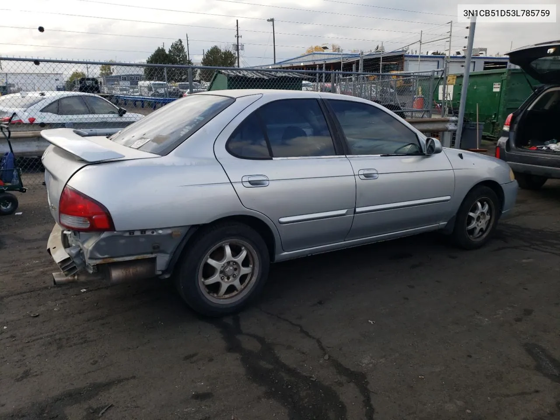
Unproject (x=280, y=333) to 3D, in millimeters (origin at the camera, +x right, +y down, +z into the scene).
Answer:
(5, 901, 3350)

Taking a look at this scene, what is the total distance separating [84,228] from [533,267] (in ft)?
13.8

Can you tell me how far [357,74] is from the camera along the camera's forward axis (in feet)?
30.1

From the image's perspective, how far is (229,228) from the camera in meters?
3.37

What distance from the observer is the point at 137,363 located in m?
2.96

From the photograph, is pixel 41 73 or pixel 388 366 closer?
pixel 388 366

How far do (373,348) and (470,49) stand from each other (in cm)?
679

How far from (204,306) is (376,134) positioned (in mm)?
2228

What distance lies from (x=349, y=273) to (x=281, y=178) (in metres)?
1.43

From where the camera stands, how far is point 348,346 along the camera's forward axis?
3186 mm

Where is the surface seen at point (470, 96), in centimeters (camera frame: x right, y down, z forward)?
(625, -374, 1506)

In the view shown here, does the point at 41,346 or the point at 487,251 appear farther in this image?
the point at 487,251

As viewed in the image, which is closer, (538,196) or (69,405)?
(69,405)

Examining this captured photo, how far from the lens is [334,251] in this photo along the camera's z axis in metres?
5.04

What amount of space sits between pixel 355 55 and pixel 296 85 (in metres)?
21.6

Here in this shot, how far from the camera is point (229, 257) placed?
3.43 meters

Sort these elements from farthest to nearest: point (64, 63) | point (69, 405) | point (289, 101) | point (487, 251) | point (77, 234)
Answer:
point (64, 63) → point (487, 251) → point (289, 101) → point (77, 234) → point (69, 405)

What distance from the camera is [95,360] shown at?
2.99 m

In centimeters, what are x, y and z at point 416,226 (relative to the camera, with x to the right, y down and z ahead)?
(135, 17, 457)

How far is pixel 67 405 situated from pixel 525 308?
3.44m

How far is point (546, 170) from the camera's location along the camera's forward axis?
6.83 metres

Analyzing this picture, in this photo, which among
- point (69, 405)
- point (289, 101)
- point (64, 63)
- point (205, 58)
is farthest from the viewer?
point (205, 58)

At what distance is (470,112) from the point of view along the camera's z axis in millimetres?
15078
